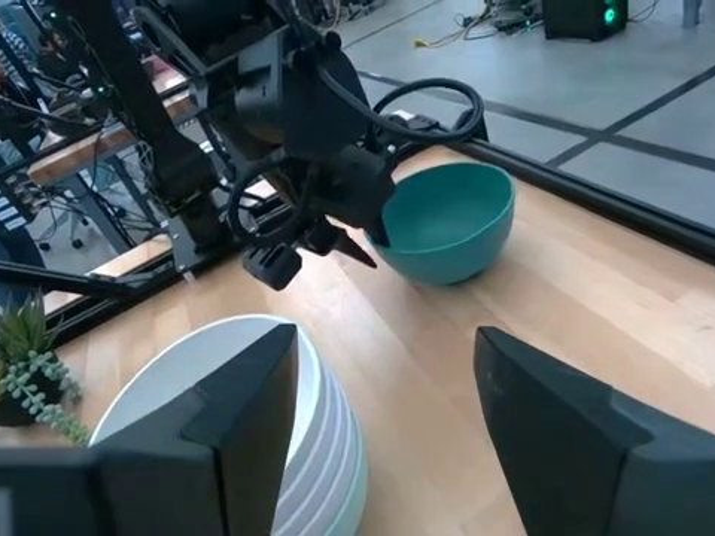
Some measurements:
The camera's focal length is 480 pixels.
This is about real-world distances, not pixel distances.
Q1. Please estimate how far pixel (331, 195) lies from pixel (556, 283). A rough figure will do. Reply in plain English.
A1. ~9 inches

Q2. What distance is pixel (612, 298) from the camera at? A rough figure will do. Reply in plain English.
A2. Looks like 16 inches.

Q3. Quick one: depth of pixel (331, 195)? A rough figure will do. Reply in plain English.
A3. Looks like 14 inches.

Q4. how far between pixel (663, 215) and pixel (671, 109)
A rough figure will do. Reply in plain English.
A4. 94 inches

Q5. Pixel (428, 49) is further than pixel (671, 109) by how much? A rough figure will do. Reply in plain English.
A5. 80 inches farther.

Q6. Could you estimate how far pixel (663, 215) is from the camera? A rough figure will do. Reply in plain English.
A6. It's about 17 inches away.

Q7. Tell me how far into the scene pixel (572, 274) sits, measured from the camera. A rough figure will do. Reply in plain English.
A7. Somewhere near 17 inches.

